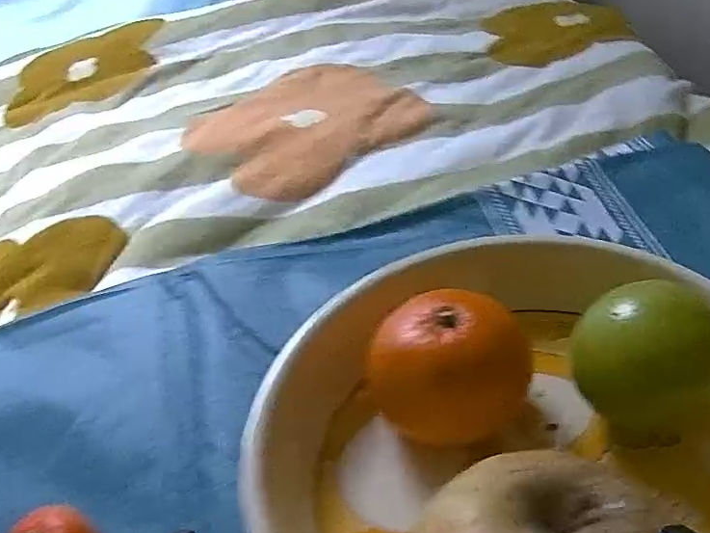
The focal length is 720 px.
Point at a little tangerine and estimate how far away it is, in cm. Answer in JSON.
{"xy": [448, 363], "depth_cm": 23.4}
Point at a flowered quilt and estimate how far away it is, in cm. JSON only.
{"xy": [314, 107], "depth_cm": 81.3}
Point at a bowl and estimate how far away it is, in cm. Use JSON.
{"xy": [534, 273], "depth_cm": 29.5}
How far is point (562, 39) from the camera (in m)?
0.886
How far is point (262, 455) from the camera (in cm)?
22.8
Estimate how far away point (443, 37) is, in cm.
93.3
